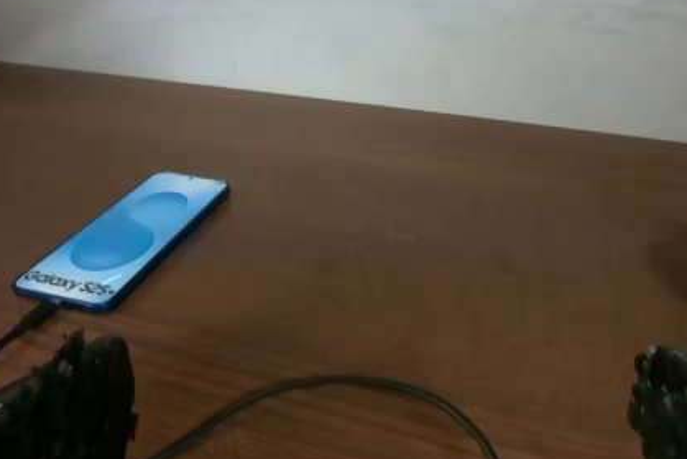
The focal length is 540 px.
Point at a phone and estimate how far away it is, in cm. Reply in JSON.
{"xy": [89, 273], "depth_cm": 35.2}
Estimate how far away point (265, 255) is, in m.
0.390
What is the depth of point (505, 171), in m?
0.515
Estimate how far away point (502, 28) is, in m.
0.574
